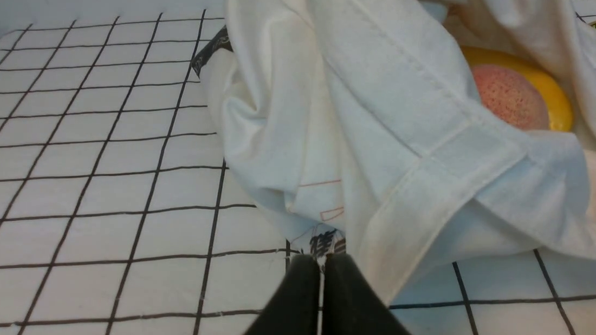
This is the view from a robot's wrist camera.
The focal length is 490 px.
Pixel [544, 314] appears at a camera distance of 9.6 in.
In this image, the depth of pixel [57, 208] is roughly 12.6 in.
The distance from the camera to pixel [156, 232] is 11.8 in.
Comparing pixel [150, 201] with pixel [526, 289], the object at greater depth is pixel [150, 201].
